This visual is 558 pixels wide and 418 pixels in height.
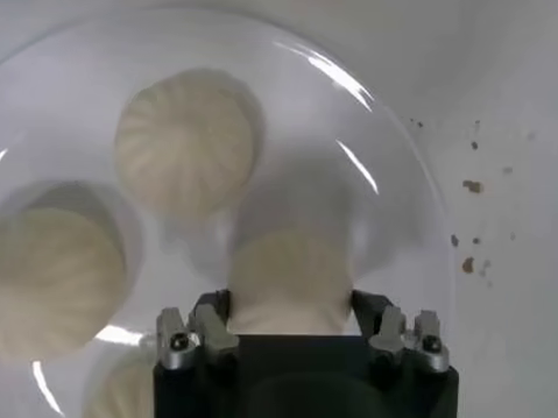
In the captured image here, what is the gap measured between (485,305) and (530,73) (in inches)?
6.82

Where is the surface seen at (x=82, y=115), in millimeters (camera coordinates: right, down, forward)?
(-116, -55, 225)

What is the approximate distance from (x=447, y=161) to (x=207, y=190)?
16.7 centimetres

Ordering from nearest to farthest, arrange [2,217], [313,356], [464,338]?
[313,356] → [2,217] → [464,338]

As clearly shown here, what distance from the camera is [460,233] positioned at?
0.269 m

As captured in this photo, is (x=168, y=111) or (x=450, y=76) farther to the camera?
(x=450, y=76)

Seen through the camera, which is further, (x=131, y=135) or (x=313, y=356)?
(x=131, y=135)

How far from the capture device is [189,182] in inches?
8.75

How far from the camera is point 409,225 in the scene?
0.253 m

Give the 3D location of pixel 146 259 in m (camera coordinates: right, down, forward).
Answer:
(-0.080, 0.030, 0.231)

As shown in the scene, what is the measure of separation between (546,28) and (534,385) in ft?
0.859

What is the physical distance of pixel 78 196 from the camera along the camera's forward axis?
0.226 m

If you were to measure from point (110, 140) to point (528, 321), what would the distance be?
0.307 meters

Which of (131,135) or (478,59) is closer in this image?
(131,135)

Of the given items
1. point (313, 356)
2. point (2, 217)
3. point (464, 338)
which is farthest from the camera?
point (464, 338)

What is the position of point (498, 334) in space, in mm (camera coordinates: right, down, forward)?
(153, 88, 270)

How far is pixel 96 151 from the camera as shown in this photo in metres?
0.228

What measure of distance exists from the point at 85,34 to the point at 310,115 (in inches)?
5.50

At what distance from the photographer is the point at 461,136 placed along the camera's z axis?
10.79 inches

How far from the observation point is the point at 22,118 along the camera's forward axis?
0.215 metres

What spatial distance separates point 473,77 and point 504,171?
0.234 ft

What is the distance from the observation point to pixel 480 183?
0.274m

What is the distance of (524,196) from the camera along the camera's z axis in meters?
0.279
